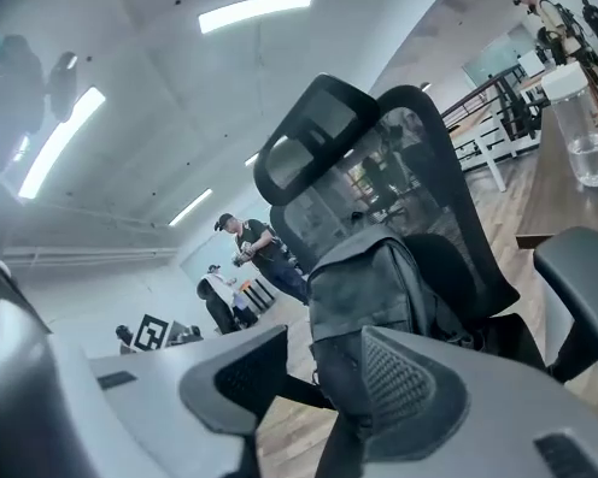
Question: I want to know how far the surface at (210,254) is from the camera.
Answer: 4.76 m

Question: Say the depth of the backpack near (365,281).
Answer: 0.25 m

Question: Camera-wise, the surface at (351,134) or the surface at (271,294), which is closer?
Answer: the surface at (351,134)

